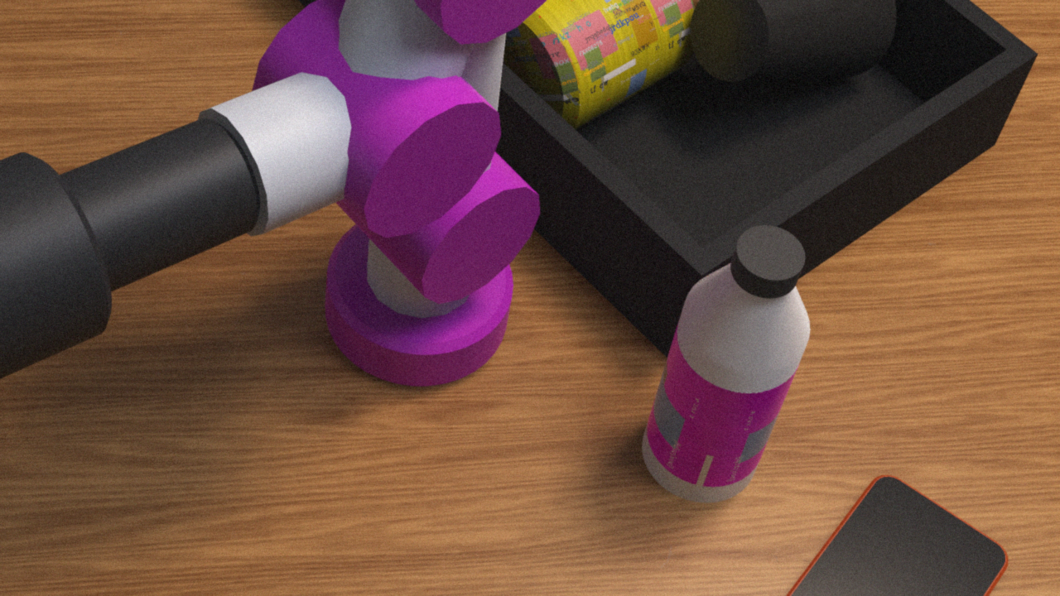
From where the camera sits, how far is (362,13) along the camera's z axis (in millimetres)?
744

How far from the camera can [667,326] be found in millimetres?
954

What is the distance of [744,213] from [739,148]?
4.7cm

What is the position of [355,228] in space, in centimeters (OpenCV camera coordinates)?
(-8.8, -3.5, 95.0)

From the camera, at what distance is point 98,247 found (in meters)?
0.685

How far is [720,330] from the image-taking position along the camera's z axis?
2.711 feet

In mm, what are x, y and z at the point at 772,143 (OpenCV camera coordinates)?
(137, -87, 1064)

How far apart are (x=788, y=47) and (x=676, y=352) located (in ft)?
0.743

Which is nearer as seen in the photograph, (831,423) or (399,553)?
(399,553)

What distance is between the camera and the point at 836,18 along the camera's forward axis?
1.026 m

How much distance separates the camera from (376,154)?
2.423 feet

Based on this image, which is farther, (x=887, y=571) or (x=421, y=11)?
(x=887, y=571)

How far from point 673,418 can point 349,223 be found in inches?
8.72

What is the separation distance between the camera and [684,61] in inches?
41.27

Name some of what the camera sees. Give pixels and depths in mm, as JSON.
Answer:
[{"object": "bottle", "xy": [729, 370], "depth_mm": 832}]

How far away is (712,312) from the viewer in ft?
2.717

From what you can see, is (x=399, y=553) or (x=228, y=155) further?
(x=399, y=553)

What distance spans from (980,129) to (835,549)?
280 millimetres
